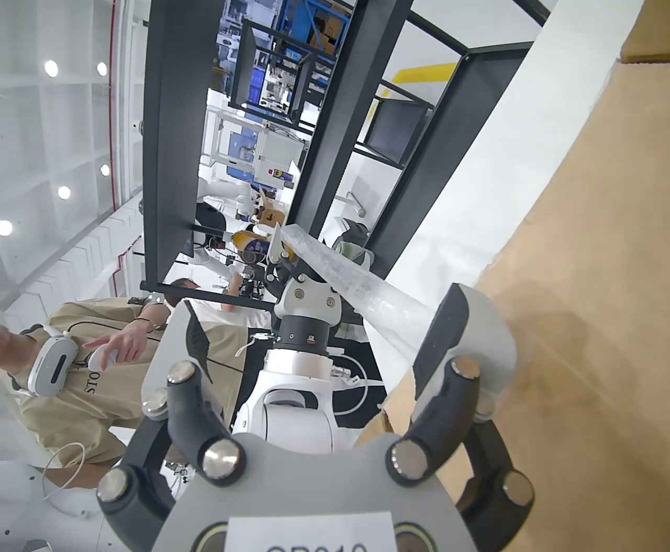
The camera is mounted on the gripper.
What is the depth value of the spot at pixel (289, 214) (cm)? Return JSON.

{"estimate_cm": 84.5}

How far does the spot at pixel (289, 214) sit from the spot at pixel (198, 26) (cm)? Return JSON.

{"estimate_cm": 50.2}

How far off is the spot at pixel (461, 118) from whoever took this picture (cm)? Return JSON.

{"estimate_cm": 67.6}

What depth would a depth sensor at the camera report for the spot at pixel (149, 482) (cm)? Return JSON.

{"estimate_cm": 6.6}

